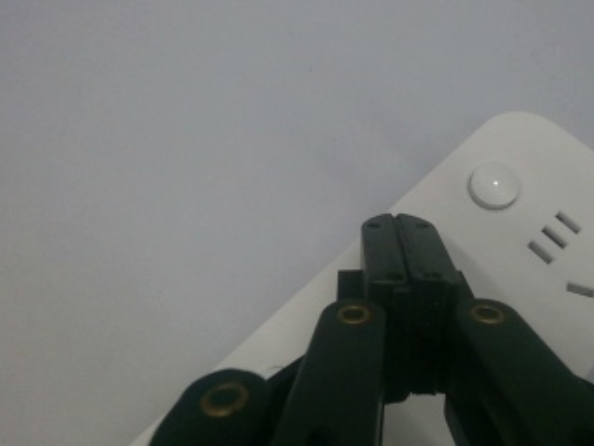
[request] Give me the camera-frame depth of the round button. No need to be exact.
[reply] 12 cm
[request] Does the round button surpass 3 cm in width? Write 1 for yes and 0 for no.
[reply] 0
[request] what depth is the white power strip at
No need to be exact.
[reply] 11 cm
